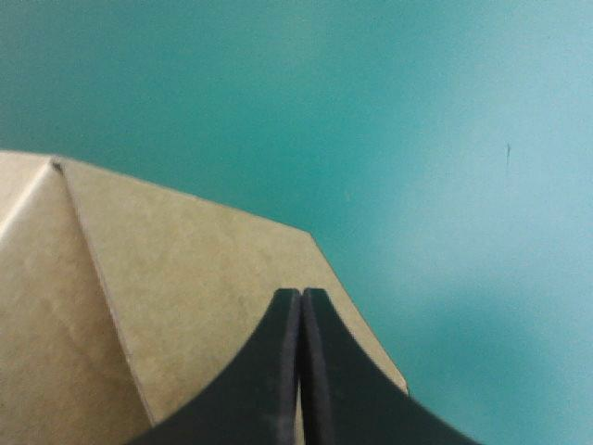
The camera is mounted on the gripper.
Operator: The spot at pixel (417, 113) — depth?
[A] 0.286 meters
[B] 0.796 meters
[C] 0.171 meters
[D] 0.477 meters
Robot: [A] 0.286 meters
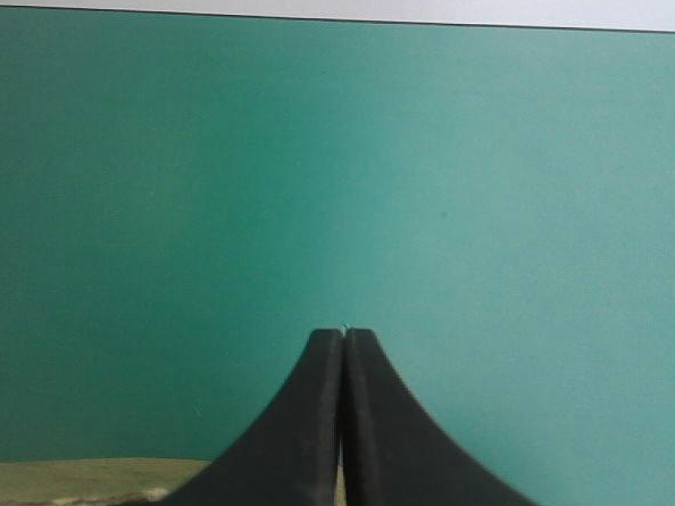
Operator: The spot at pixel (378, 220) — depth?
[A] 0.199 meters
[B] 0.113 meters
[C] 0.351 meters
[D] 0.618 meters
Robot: [C] 0.351 meters
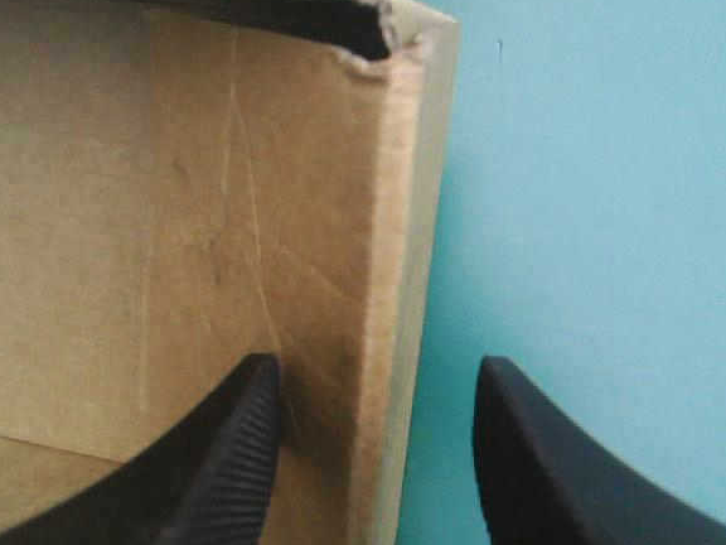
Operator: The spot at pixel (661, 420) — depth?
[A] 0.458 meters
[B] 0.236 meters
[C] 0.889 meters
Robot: [B] 0.236 meters
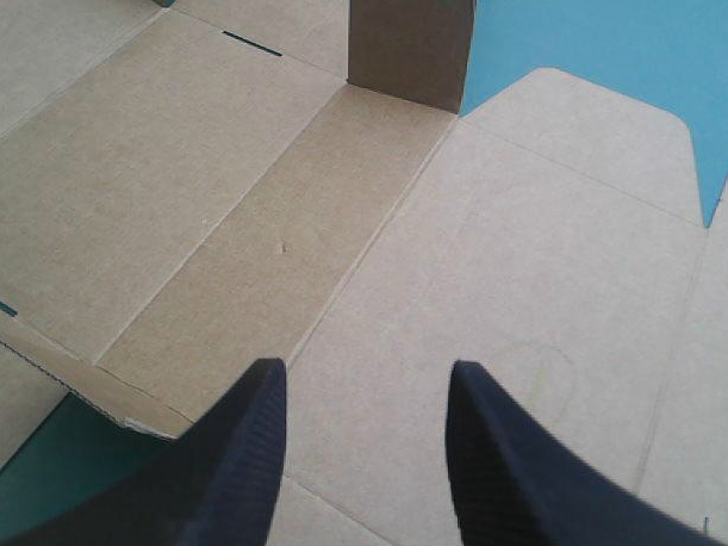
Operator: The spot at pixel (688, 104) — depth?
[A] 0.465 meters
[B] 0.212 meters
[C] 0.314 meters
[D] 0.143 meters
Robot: [A] 0.465 meters
